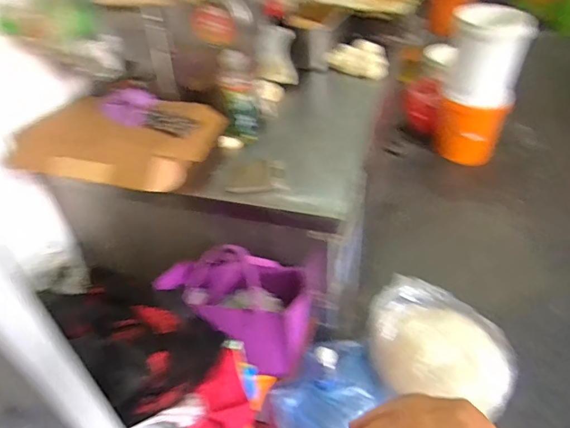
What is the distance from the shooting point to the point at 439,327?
43.79 inches

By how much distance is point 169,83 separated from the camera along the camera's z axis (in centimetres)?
121.3

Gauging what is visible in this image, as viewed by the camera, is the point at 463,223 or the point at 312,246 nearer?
the point at 312,246

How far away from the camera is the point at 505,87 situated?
2.155 metres

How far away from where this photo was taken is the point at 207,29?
1.038 metres

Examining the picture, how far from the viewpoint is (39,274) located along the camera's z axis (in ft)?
3.783

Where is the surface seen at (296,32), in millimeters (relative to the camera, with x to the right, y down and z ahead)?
(34, -525, 1271)

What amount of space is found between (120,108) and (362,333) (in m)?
1.104

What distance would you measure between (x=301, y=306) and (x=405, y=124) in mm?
1851

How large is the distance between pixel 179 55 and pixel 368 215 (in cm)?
153.8

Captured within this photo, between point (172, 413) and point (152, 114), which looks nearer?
point (172, 413)

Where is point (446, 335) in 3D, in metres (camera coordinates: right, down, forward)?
(0.404, 0.303, 1.096)

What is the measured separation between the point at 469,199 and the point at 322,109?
3.268ft

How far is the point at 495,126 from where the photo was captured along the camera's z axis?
2.198m

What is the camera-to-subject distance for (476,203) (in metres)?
2.109

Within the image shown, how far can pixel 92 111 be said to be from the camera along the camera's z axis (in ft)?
3.487

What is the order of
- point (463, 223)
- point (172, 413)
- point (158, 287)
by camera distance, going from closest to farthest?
point (172, 413) < point (158, 287) < point (463, 223)

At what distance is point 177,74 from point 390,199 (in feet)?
4.877

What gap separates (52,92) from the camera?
3.680 ft

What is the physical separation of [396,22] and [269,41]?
53.1cm

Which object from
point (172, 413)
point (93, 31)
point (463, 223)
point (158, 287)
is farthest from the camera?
point (463, 223)

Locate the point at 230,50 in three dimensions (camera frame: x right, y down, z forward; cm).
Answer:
(-12.9, -39.0, 104.4)

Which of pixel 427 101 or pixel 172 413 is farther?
pixel 427 101
